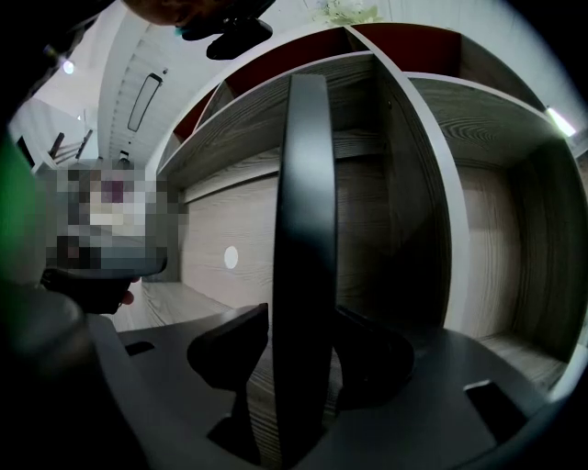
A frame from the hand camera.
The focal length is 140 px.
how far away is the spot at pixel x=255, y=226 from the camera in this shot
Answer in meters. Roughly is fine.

It's 0.27 m away.

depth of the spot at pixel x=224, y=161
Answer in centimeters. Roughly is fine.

Close to 28 cm.

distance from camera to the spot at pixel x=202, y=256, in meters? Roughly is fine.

The camera is 0.34 m from the spot at pixel x=202, y=256.

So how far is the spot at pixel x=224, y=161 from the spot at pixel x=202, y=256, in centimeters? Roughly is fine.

Close to 26 cm.

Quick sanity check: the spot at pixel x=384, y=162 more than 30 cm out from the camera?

no

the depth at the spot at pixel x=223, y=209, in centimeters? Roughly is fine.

The camera is 32 cm from the spot at pixel x=223, y=209.

